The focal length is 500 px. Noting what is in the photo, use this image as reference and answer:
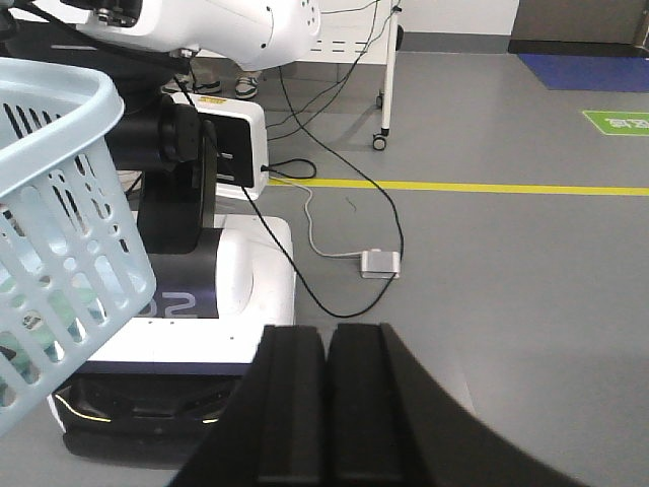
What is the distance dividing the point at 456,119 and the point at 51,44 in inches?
81.00

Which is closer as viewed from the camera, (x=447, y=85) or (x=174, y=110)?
(x=174, y=110)

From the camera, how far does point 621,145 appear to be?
2201 millimetres

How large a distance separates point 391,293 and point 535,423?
1.574ft

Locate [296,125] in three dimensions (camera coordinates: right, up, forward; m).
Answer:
(-0.136, 0.495, 2.426)

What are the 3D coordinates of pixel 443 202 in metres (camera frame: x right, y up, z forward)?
(0.424, 0.085, 1.765)

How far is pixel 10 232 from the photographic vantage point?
0.274 meters

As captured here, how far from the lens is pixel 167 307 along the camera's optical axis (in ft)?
2.914

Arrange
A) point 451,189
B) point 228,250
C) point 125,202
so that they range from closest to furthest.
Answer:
1. point 125,202
2. point 228,250
3. point 451,189

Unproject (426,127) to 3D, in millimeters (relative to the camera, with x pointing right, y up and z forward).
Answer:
(469, 456, 2285)

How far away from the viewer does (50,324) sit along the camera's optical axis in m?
0.301

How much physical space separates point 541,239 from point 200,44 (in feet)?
4.595

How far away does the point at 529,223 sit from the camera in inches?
65.77

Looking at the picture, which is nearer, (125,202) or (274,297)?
(125,202)

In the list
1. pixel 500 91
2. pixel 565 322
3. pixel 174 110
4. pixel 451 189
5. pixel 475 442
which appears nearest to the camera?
pixel 475 442

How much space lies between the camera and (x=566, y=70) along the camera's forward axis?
313.3 cm

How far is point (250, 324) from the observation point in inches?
34.44

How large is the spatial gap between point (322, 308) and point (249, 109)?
2.379ft

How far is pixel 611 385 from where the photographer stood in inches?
45.01

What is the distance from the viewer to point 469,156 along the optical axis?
2055mm

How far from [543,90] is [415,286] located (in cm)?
183.8

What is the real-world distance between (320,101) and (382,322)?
1.683 metres

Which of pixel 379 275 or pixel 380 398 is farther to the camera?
pixel 379 275
